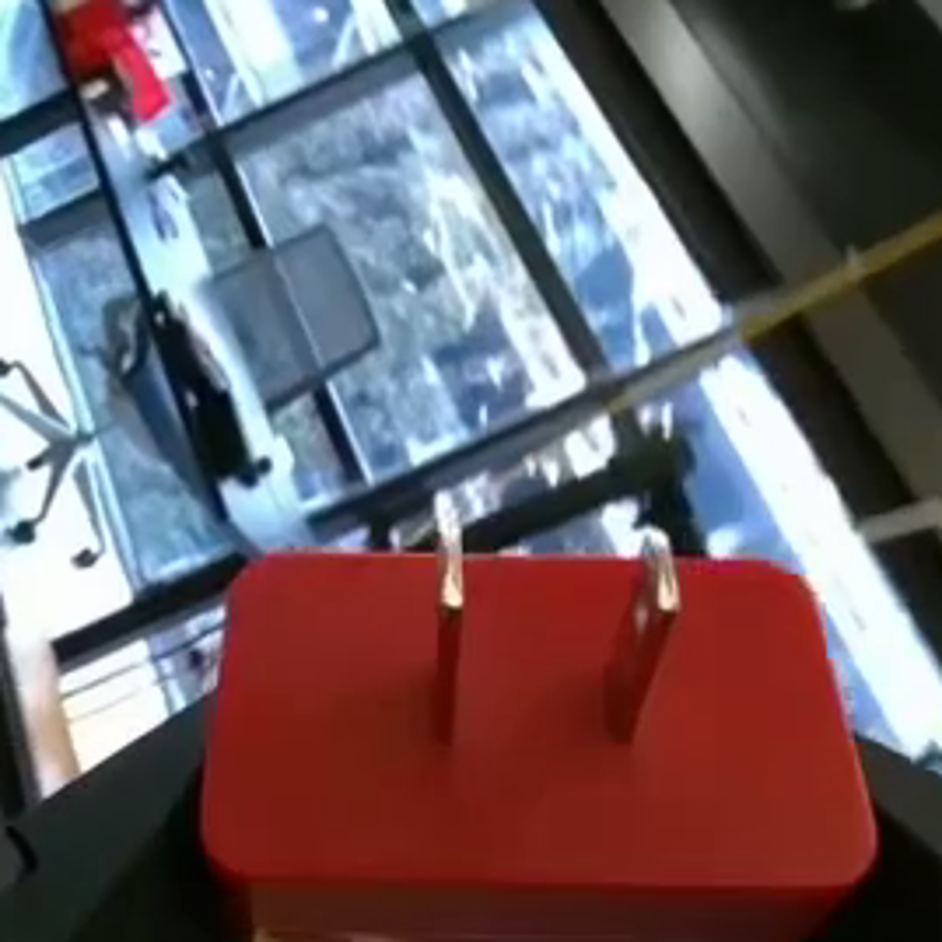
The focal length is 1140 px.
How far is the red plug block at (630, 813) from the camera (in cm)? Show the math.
Real size: about 4.6 cm
Opposite edges: (200, 805), (873, 819)
Apparent size = sqrt((873 - 200)^2 + (819 - 805)^2) = 673 px
Depth = focal length * real size / apparent size = 1140 * 4.6 / 673 = 7.8 cm
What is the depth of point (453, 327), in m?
3.76
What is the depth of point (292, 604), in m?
0.09
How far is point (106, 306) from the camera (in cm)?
364.7
